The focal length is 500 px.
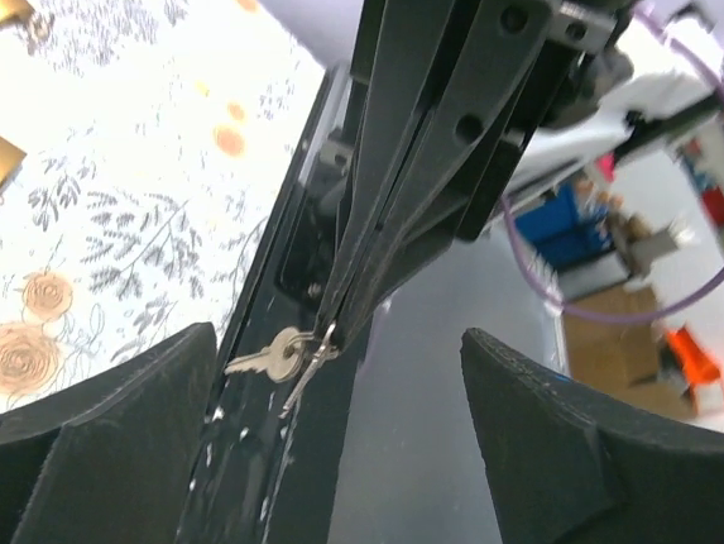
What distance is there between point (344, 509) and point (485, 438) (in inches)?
11.73

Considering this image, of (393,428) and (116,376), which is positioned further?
(393,428)

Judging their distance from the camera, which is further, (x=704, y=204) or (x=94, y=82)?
(x=704, y=204)

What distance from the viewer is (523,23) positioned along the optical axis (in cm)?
14.6

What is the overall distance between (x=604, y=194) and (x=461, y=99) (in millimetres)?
2612

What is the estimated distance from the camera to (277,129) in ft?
1.664

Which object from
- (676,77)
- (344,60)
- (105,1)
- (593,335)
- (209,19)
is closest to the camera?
(676,77)

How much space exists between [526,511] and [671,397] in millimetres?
2105

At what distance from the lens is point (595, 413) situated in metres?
0.083

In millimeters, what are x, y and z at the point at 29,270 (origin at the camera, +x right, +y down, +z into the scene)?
(-195, -1, 280)

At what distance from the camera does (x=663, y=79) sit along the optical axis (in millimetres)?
350

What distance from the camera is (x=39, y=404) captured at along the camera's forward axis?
0.272 ft

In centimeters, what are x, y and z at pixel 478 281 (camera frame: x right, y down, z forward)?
(16.5, 1.3, 71.3)

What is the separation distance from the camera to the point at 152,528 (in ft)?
0.321

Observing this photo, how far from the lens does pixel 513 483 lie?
0.340 feet

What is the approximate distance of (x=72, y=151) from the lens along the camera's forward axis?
32.9 cm

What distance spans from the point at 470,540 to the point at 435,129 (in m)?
0.452

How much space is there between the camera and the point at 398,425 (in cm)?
46.7

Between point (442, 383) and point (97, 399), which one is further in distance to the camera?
point (442, 383)

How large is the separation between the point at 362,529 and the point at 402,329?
8.13 inches

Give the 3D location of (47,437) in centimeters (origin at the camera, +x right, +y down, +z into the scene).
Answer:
(-4.2, 2.2, 6.4)

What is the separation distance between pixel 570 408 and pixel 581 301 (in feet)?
8.114

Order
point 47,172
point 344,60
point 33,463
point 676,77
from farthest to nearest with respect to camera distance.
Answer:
point 344,60 > point 676,77 > point 47,172 > point 33,463
